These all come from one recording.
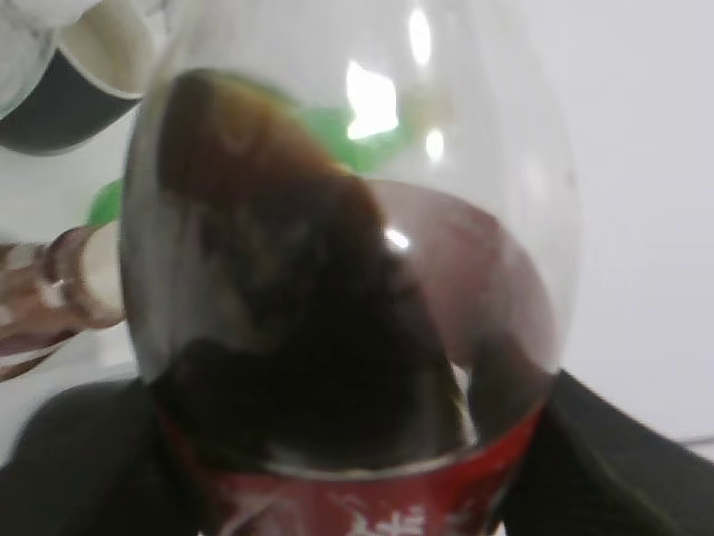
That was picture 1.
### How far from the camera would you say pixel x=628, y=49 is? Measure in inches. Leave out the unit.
16.9

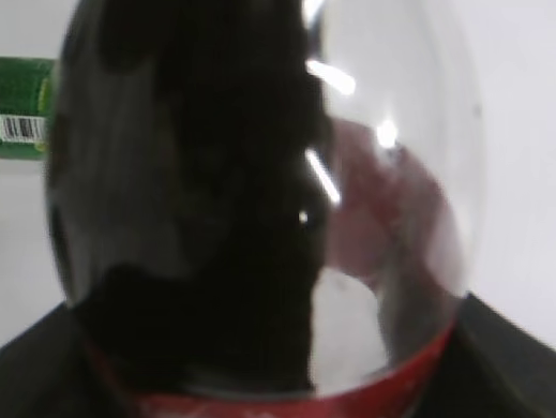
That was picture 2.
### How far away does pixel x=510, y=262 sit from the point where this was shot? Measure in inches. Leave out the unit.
15.4

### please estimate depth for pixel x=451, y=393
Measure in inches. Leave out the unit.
3.4

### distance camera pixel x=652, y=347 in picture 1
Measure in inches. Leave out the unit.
17.3

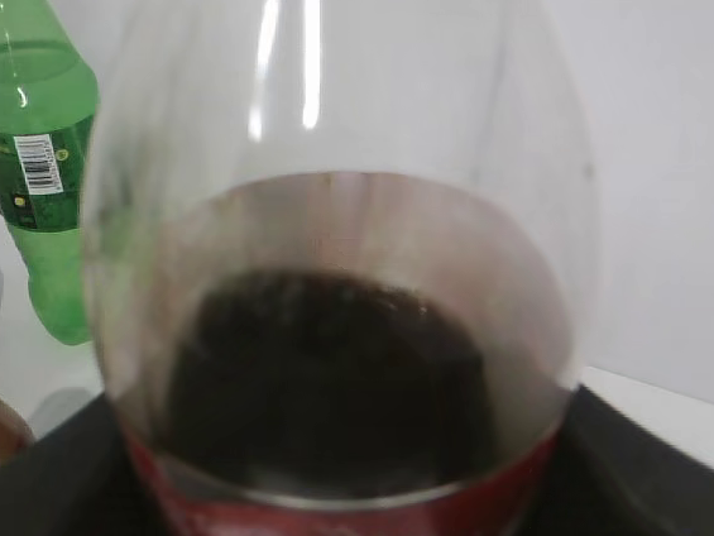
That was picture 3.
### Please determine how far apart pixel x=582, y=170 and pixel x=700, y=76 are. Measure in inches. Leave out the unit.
2.7

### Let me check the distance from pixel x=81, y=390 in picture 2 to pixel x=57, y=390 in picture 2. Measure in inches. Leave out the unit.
0.4

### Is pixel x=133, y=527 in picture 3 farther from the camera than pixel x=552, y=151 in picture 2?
No.

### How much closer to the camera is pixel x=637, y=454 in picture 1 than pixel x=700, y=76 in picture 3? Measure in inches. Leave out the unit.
8.1

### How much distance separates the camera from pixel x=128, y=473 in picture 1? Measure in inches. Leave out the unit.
2.8

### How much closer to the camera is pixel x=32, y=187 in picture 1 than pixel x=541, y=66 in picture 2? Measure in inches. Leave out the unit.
2.1

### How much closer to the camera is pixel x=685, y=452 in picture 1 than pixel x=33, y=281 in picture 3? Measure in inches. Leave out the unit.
11.0

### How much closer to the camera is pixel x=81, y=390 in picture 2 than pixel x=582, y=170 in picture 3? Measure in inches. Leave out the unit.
9.6

